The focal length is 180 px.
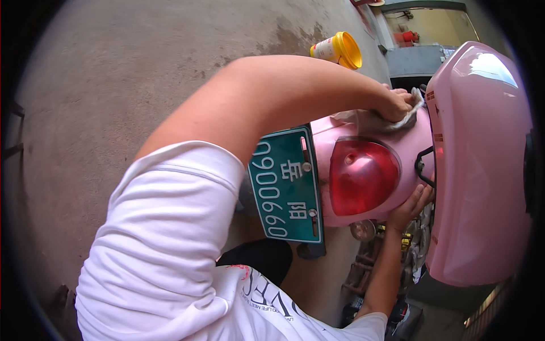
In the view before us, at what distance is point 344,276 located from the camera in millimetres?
1678

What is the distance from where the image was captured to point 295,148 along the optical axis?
10.39 inches

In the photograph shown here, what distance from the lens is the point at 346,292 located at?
1903 millimetres

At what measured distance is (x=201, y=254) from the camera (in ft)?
0.266

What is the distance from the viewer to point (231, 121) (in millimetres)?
100

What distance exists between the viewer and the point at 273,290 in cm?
24.8
